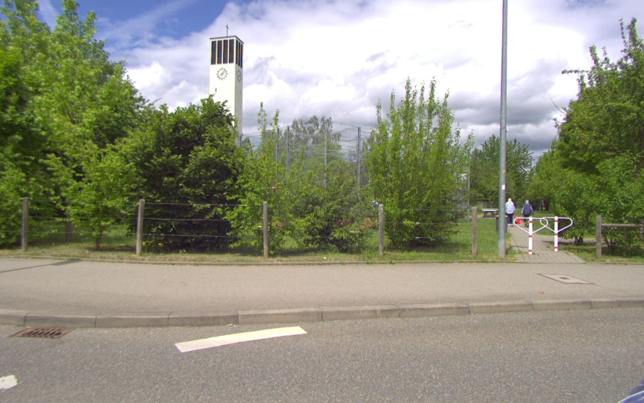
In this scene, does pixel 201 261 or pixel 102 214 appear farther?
pixel 102 214

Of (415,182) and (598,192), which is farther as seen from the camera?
(598,192)

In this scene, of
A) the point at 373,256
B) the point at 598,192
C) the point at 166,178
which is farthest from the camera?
the point at 598,192

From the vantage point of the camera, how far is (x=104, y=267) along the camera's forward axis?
6742 millimetres

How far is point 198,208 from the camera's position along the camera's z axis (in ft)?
27.5

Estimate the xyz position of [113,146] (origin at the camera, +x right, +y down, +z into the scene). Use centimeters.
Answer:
(-413, -105, 804)

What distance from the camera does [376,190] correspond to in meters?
10.1

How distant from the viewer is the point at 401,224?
33.3ft

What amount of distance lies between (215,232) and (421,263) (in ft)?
14.5

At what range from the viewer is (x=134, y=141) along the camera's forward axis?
8.11 meters

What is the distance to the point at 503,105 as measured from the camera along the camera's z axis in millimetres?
9638

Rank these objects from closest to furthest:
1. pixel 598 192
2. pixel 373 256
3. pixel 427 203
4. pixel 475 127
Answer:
pixel 373 256 → pixel 475 127 → pixel 427 203 → pixel 598 192

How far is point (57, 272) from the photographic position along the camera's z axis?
631 cm

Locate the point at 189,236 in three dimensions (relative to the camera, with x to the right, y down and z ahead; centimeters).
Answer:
(-284, 72, 887)

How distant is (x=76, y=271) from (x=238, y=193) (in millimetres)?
3338

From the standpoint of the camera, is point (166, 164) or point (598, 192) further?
point (598, 192)

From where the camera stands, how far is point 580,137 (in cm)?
1453

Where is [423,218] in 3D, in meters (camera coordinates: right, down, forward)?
(2.44, 0.39, 10.41)

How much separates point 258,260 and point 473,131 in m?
5.36

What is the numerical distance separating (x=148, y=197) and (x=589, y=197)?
36.9ft

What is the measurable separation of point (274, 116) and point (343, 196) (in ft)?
7.76

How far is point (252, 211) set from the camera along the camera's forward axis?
850 centimetres

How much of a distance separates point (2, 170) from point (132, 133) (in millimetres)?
2969
